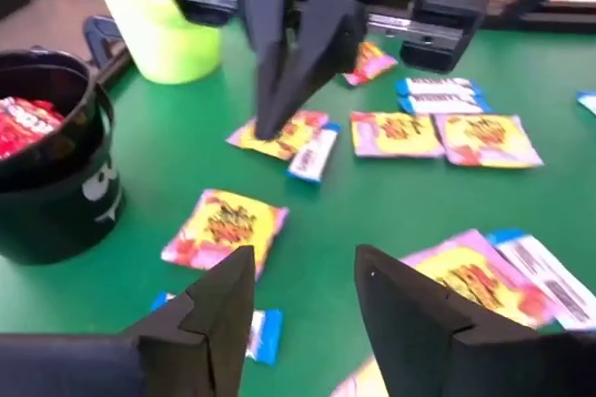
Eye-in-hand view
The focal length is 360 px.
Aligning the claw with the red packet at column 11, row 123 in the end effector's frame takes 7.4 inches to the left and 0.9 inches up.
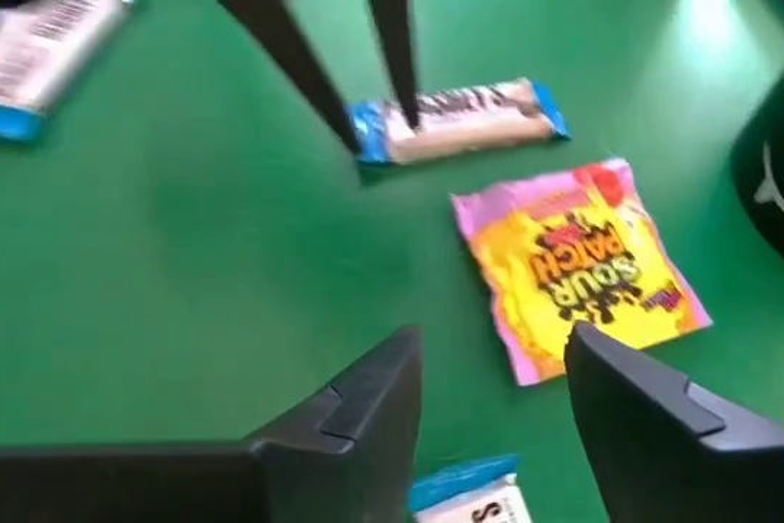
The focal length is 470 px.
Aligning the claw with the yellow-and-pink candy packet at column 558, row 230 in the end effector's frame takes 1.1 inches to the right and 0.2 inches up.
